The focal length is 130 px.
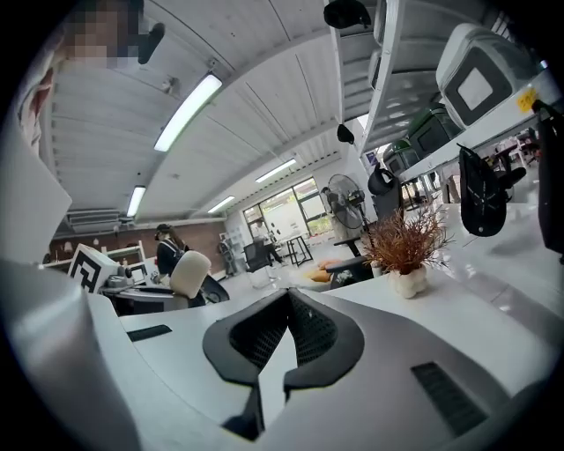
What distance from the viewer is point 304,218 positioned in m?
4.354

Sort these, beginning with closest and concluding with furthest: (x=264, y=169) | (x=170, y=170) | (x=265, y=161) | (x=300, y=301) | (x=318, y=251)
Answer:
(x=300, y=301) < (x=170, y=170) < (x=265, y=161) < (x=264, y=169) < (x=318, y=251)

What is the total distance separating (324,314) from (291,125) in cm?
305.6

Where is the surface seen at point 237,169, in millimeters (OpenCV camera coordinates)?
(-1282, -1395, 3148)

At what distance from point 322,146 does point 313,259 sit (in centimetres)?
318.4

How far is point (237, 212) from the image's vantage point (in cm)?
459.5

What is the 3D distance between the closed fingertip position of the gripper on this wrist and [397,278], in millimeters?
386

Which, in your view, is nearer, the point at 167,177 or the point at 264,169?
the point at 167,177

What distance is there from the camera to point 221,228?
4.332 m

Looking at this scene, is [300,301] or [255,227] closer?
[300,301]

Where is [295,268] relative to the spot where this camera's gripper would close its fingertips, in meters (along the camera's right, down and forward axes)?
(0.213, 1.080, 3.197)

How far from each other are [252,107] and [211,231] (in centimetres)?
397.3

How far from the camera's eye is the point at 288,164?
10.216ft

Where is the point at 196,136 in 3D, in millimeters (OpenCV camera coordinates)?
(-1496, -1440, 1690)

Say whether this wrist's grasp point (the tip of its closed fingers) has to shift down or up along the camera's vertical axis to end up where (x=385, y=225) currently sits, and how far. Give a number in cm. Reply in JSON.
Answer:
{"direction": "up", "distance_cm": 5.0}

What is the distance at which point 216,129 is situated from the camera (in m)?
1.781

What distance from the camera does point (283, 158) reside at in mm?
3343

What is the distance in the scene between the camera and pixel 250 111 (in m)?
1.705

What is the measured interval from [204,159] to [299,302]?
3.129m

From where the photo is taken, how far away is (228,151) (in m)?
2.427

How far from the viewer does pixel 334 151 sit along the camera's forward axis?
154.70 inches

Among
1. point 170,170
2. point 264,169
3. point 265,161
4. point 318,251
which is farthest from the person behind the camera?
point 318,251

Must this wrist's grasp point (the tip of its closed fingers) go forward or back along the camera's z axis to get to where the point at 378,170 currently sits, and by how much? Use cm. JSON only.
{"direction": "forward", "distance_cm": 55.0}

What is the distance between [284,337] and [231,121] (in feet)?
8.606

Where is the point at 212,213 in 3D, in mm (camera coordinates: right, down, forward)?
(-2660, -371, 4364)

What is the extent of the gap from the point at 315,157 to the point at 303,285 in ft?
12.745
